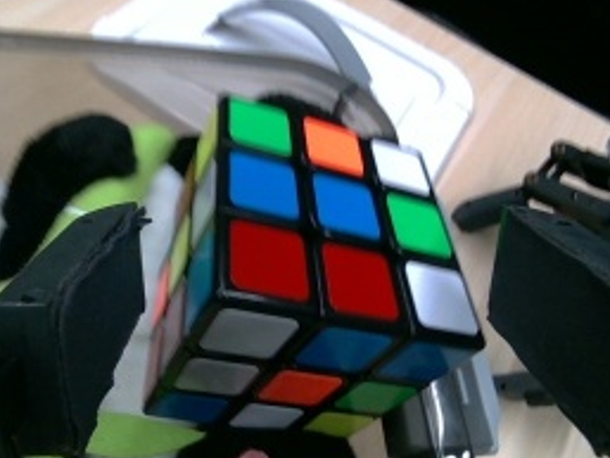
### Am I right that the surface at (321, 350) is closer to the camera than the surface at (105, 34), or not? Format: JSON
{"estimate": true}

### Which has the larger depth value, the surface at (41, 13) or the surface at (478, 373)? Format: JSON
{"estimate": "surface at (41, 13)"}

### How far back from the lens is the surface at (96, 157) (inches)? Format: JSON
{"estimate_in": 5.9}

### How far into the scene is the surface at (248, 67), counting from the camera (inches)? Format: JSON
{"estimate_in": 6.7}

### What is the distance between the camera and the surface at (141, 378) (inches)? Format: JSON
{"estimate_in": 4.9}

### Find the distance between the surface at (478, 373) and the surface at (96, 157). In inches, please. Format: JSON
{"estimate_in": 5.0}

